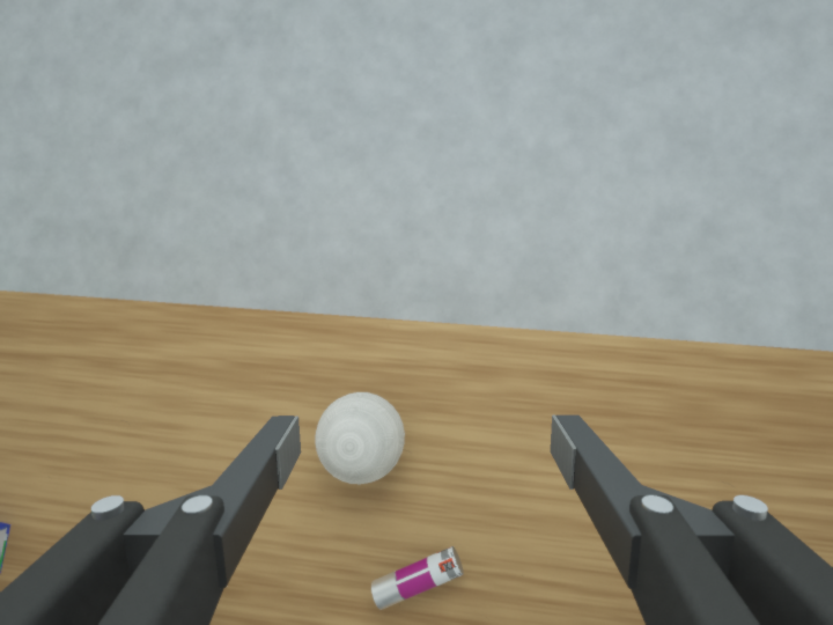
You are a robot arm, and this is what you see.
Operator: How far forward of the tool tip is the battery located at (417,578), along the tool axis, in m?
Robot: 0.194 m
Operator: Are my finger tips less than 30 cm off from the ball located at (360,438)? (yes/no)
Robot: Yes
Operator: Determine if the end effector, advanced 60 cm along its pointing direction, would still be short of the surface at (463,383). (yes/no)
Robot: No
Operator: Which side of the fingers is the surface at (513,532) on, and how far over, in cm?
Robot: Right: 7.1 cm
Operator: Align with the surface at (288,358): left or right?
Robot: Left
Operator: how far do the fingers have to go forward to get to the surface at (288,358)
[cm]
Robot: 26.9 cm
